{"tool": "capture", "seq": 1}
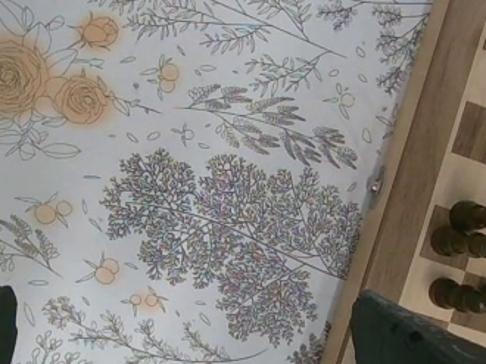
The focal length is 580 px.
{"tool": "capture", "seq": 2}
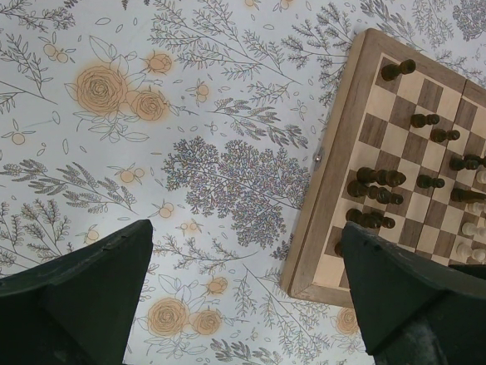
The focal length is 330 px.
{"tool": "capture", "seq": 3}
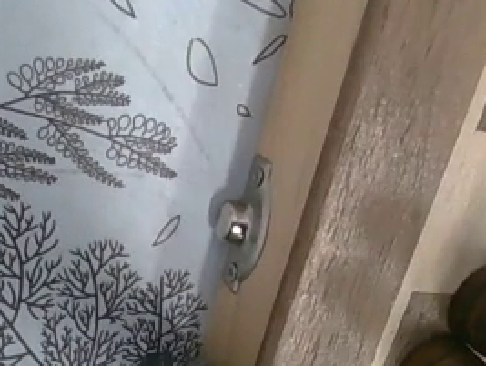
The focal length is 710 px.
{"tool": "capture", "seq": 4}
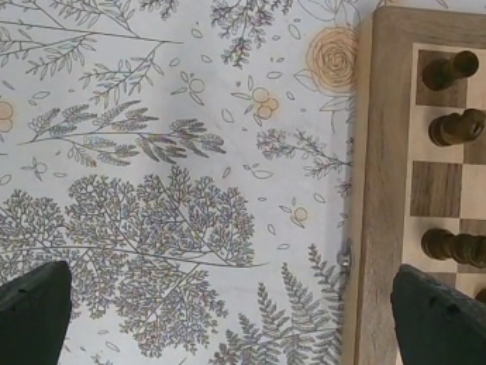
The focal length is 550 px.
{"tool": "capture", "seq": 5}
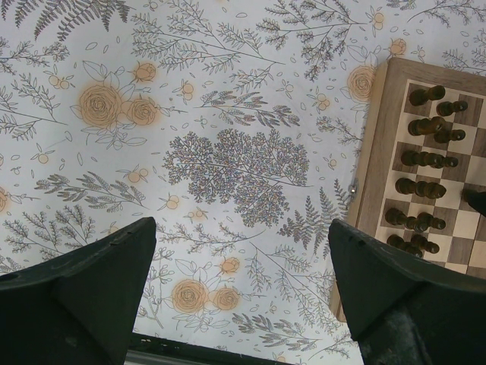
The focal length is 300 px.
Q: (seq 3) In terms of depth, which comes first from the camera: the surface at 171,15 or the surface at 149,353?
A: The surface at 171,15.
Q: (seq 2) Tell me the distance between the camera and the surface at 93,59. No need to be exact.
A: 278 mm.
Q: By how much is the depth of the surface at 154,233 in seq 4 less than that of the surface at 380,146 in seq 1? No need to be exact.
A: 47 mm.
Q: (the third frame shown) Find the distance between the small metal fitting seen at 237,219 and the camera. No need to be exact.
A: 135 mm.
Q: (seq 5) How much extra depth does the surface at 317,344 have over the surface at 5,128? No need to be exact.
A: 67 mm.
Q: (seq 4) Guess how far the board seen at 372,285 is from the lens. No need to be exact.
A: 301 mm.
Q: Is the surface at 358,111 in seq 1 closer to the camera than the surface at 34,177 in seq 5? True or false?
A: False.
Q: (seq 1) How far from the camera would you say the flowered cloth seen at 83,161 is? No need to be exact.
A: 318 mm.
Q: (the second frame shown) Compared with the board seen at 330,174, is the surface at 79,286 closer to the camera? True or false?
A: True.
